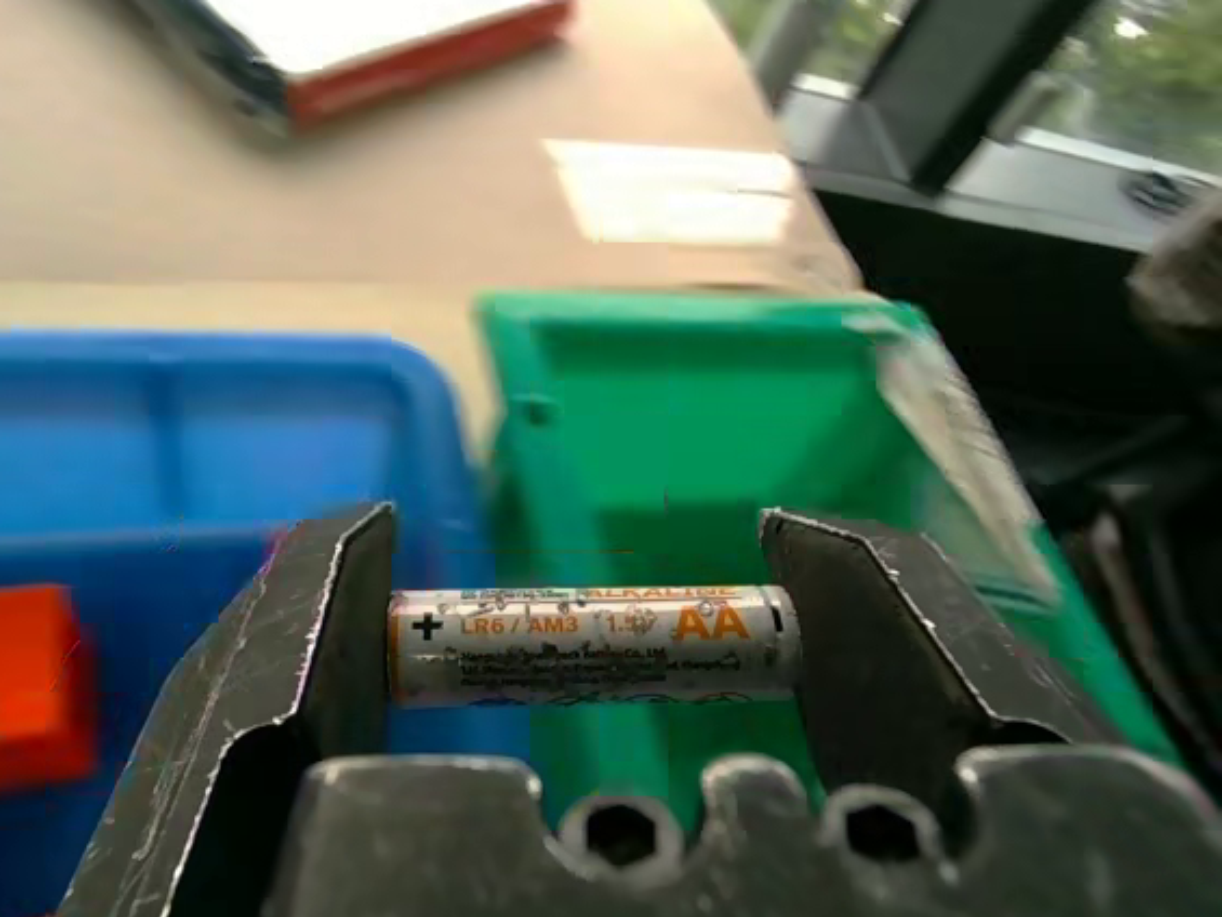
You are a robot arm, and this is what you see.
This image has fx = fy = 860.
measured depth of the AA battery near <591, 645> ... 9.7 cm.
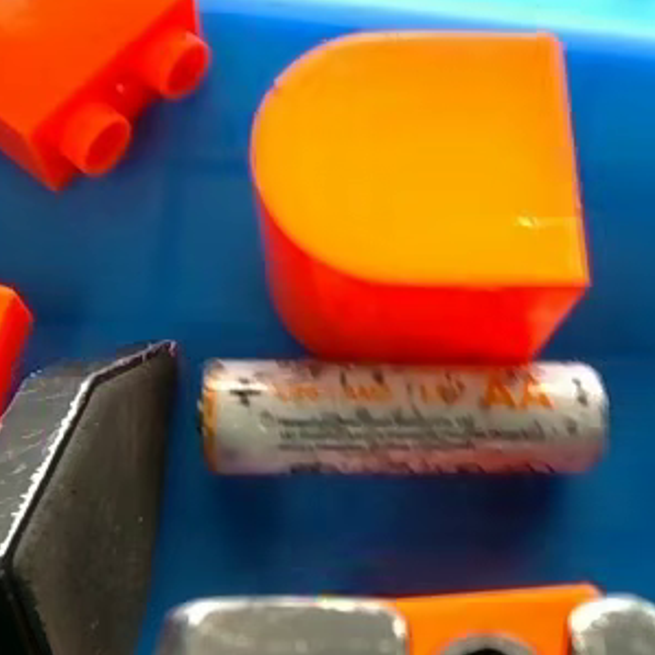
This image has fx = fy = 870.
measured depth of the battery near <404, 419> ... 10.6 cm.
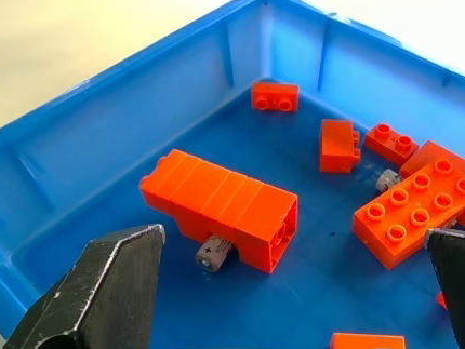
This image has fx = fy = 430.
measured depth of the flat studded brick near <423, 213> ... 21.1 cm.
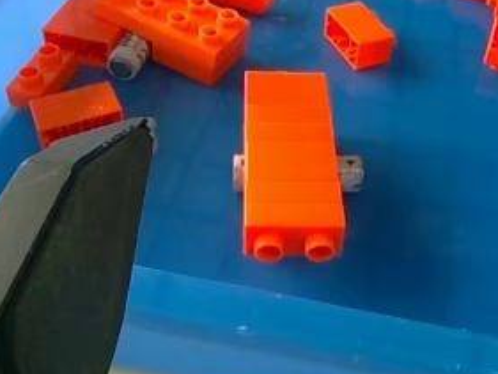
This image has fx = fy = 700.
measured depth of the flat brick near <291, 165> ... 22.1 cm.
